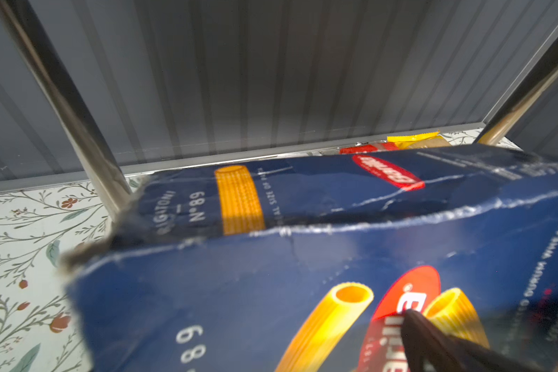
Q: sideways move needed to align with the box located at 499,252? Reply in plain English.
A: The side offset from the fingertips to the box works out to 8.3cm right.
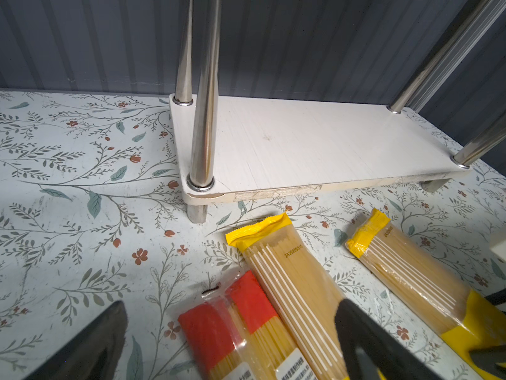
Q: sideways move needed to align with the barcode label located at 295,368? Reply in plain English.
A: The side offset from the fingertips to the barcode label located at 295,368 works out to 5.4cm right.
